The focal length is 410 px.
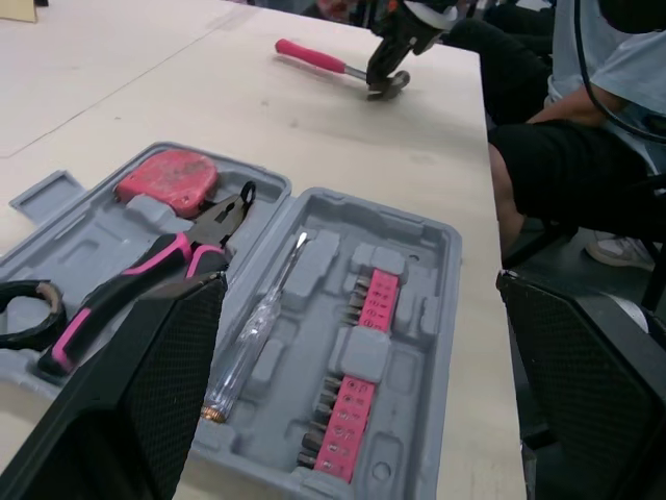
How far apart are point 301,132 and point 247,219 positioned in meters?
0.160

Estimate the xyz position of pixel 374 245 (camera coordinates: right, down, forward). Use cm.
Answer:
(2.9, -0.4, 29.0)

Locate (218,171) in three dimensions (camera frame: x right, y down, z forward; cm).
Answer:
(-8.8, -6.1, 31.2)

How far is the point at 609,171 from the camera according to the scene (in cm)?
83.7

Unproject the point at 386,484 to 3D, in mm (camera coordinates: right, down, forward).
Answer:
(23, 101, 175)

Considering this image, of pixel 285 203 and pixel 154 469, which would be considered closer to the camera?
pixel 154 469

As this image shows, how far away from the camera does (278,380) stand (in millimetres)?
203

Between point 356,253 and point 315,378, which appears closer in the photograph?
point 315,378

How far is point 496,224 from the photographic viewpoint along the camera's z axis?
1.104 ft

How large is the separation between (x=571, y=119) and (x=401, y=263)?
806 millimetres

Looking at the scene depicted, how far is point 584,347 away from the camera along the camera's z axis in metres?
0.068

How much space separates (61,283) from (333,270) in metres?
0.156

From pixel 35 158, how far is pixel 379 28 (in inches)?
13.81

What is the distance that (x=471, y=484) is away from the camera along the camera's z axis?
18.8 cm

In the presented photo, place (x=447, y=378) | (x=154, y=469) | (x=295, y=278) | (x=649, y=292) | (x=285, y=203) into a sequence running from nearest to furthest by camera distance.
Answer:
(x=154, y=469)
(x=447, y=378)
(x=295, y=278)
(x=285, y=203)
(x=649, y=292)

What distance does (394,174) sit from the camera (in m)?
0.370

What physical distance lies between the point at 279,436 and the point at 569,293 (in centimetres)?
14.9

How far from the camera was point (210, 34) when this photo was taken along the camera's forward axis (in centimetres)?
57.6

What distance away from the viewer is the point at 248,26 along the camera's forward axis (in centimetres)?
62.4

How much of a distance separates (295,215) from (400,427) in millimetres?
152

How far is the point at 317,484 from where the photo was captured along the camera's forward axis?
0.162 metres

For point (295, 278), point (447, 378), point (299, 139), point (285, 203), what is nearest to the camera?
point (447, 378)

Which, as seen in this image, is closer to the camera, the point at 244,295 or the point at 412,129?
the point at 244,295
